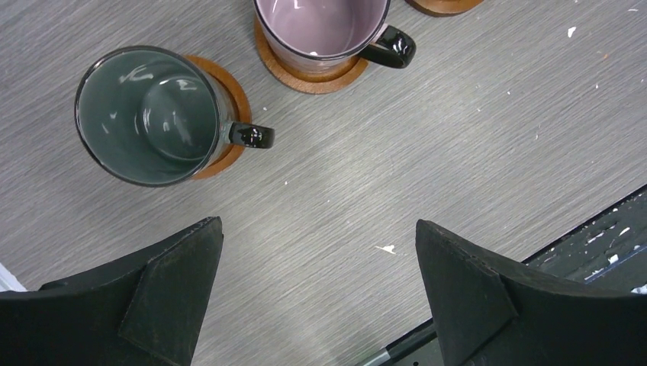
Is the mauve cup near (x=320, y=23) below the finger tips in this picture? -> no
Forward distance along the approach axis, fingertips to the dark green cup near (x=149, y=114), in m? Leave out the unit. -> 0.146
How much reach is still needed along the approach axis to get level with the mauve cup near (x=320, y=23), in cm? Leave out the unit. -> 21.1
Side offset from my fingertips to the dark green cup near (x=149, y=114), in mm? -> 148 left
